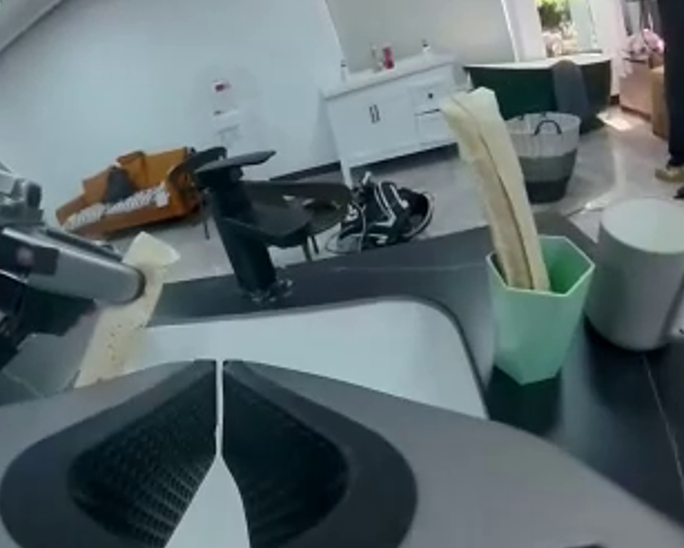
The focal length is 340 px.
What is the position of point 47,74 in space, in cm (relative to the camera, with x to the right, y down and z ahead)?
(-308.9, -208.9, 226.7)

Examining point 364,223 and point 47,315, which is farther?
point 364,223

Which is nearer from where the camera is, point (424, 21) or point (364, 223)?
point (364, 223)

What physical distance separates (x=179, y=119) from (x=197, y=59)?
0.616m

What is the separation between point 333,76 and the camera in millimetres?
2606

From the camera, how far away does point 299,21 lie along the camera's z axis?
2.331 metres

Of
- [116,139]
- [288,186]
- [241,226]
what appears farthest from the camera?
[116,139]

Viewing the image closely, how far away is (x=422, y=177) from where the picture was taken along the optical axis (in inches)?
97.79

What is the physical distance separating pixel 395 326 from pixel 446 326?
0.186 feet

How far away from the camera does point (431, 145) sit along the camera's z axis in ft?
8.338

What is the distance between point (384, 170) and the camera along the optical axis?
108.73 inches

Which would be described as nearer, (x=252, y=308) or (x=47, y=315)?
(x=47, y=315)

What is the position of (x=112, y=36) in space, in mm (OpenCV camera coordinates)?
(-2093, -2257, 2176)

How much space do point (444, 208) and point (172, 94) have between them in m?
2.560

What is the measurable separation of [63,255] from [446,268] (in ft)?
1.274

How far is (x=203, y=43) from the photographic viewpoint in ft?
7.682

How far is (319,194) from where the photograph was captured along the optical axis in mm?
1264

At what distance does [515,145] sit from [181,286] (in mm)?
1824

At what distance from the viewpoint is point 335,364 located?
14.45 inches

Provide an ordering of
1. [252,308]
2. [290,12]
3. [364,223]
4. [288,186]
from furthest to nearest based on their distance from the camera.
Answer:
1. [290,12]
2. [364,223]
3. [288,186]
4. [252,308]

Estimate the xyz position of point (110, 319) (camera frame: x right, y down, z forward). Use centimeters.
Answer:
(-15.7, 4.0, 20.2)

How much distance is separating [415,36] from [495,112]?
9.908 feet

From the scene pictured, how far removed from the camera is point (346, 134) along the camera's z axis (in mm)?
2480
